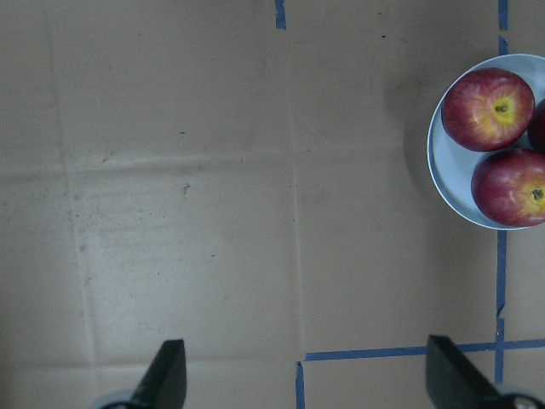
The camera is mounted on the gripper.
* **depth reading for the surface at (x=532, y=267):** 0.45 meters
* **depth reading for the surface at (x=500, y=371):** 0.47 meters
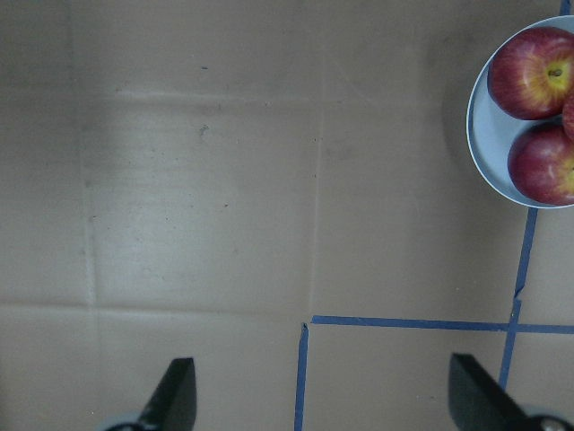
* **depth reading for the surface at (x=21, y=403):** 0.50 meters
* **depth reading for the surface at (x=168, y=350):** 0.49 meters
